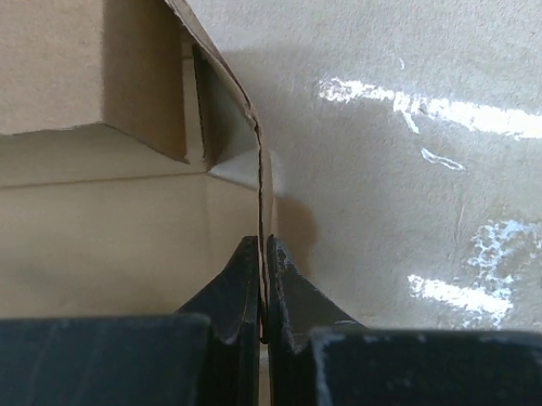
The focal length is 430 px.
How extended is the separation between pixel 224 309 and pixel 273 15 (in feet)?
0.430

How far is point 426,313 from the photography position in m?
0.181

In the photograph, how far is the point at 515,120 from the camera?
0.162 m

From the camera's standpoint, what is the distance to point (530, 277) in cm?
17.0

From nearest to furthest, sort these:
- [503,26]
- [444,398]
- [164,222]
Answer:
[444,398]
[503,26]
[164,222]

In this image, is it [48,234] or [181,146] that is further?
[48,234]

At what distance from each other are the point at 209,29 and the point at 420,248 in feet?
0.416

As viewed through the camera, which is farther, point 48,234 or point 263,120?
point 48,234

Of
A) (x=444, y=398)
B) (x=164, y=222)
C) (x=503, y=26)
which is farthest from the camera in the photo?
(x=164, y=222)

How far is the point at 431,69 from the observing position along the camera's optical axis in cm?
16.4

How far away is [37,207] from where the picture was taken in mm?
208

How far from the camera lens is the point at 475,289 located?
0.575ft

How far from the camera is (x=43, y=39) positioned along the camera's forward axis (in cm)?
9.3

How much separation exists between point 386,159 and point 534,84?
0.061 metres

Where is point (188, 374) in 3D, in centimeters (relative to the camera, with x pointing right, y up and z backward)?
(-0.6, -1.3, -3.3)

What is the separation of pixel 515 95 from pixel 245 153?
10.8cm

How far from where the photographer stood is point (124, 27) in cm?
10.3

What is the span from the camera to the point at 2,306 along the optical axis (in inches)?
8.76

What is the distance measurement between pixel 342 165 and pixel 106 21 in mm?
109

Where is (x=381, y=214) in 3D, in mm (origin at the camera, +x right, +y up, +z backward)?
(46, -5, -177)

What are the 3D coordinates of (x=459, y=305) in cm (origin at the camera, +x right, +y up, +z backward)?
(7.8, -4.3, -17.8)

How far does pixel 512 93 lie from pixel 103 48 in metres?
0.145

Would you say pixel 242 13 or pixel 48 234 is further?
pixel 48 234
